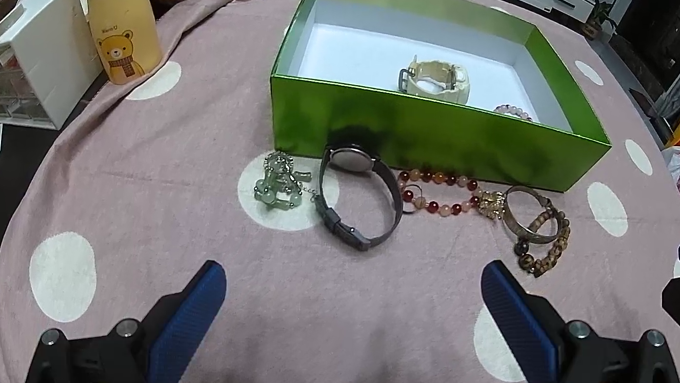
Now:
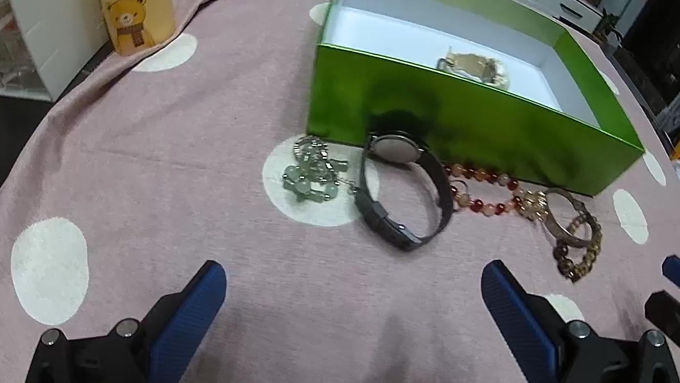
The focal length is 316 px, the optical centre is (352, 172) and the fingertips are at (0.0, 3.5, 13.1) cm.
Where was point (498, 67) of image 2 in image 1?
[458, 73]
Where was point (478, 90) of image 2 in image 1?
[429, 104]
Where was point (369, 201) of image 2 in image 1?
[324, 208]
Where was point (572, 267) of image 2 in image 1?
[533, 262]
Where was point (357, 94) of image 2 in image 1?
[321, 110]
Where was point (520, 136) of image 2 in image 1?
[479, 140]
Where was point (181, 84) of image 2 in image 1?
[167, 111]
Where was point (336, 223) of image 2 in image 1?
[299, 227]
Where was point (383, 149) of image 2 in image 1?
[341, 161]
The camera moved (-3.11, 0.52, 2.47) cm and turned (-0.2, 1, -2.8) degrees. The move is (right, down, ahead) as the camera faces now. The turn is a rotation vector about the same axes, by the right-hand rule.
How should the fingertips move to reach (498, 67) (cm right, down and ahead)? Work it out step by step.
Same point in image 1: (458, 73)
Lens distortion: too large to triangulate
Estimated depth ≈ 24.1 cm
Right of the camera ≈ 12.7 cm
Down from the camera ≈ -9.1 cm
From the fingertips = (right, down, depth) − fingertips = (12.7, -9.1, 24.1) − (0.0, 3.5, 13.1) = (12.7, -12.6, 11.0) cm
Between the fingers? no
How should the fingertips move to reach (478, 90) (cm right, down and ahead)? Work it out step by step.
Same point in image 1: (429, 104)
Lens distortion: too large to triangulate
Estimated depth ≈ 16.2 cm
Right of the camera ≈ 7.0 cm
Down from the camera ≈ -4.6 cm
From the fingertips = (right, down, depth) − fingertips = (7.0, -4.6, 16.2) − (0.0, 3.5, 13.1) = (7.0, -8.1, 3.1) cm
Between the fingers? no
